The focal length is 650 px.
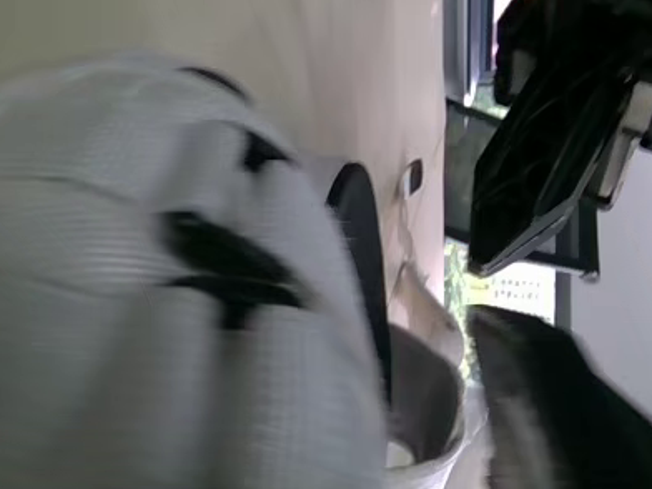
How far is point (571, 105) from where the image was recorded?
0.615 feet

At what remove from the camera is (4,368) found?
0.07 m

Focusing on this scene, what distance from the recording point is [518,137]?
0.19 metres

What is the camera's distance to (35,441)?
0.07m

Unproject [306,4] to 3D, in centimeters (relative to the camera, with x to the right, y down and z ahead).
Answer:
(-0.8, -10.2, 28.3)

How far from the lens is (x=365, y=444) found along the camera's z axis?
3.24 inches

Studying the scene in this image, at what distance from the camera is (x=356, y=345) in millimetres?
99

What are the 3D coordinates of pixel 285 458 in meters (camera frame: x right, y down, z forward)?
(-0.005, 0.025, 0.074)

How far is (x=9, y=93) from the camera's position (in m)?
0.11

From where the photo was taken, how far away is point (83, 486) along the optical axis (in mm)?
66

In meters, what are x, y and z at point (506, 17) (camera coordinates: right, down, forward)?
(0.058, -0.073, 0.217)

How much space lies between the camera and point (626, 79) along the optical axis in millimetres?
190
